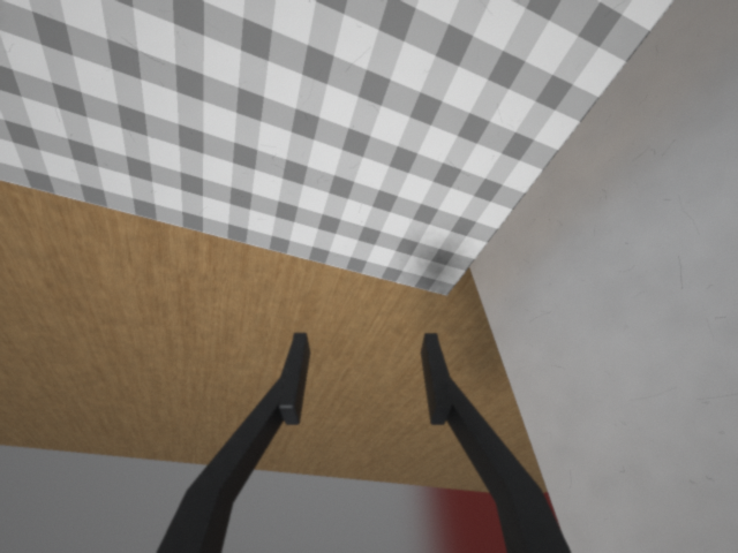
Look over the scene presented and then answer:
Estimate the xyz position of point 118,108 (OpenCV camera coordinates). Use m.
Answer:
(-0.174, -0.116, 0.222)

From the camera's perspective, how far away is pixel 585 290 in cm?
25.9

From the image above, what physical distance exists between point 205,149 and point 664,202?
0.33 metres

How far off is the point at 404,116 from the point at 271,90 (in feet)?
0.30

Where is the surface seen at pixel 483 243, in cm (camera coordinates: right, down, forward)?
(10.9, -3.1, 30.5)

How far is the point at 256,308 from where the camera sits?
1801mm

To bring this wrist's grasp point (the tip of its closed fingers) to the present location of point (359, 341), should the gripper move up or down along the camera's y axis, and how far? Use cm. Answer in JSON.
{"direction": "down", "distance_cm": 38.3}

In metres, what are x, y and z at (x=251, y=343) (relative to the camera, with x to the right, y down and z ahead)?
(-0.744, 0.429, 2.038)

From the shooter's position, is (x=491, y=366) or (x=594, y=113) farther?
(x=491, y=366)

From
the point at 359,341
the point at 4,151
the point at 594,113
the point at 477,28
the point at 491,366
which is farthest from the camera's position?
the point at 491,366

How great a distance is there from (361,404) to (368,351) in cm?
77.8

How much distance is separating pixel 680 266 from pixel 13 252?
7.533ft

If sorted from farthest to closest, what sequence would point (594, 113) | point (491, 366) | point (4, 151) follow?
point (491, 366)
point (594, 113)
point (4, 151)

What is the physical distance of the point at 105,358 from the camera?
2148 millimetres

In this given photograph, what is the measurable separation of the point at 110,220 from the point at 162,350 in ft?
3.37

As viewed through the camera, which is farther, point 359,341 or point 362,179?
point 359,341

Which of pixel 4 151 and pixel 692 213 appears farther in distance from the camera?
pixel 4 151

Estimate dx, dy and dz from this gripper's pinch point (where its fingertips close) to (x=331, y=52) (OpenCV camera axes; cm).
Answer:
(-2.2, -16.9, 6.3)

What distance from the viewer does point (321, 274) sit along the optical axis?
1.63 meters

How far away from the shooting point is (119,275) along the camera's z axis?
162.4 centimetres

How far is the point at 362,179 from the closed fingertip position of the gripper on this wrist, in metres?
0.16

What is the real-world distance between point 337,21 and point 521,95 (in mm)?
129

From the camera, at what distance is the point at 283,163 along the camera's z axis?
24.9 centimetres

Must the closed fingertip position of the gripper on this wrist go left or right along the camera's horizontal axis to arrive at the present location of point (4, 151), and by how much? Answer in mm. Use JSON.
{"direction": "left", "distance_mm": 274}

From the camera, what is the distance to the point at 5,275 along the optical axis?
5.316 ft

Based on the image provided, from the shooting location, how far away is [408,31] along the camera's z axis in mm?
194

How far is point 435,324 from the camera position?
1.91m
